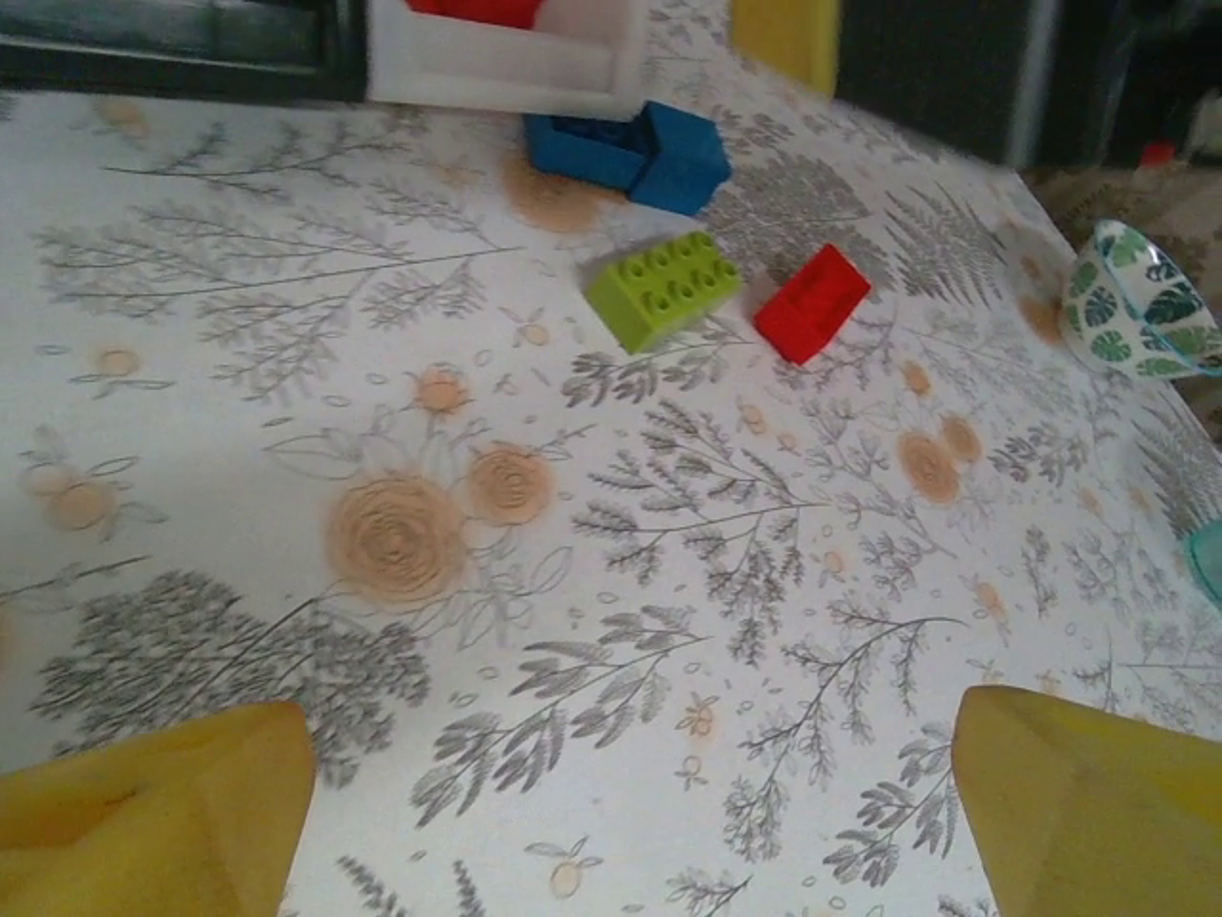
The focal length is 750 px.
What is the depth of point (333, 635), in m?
0.20
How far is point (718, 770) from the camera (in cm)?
23.4
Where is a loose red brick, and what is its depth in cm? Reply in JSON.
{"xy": [814, 302], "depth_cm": 33.8}
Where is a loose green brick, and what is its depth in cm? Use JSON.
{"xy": [659, 289], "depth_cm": 29.3}
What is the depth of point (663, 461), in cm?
28.1
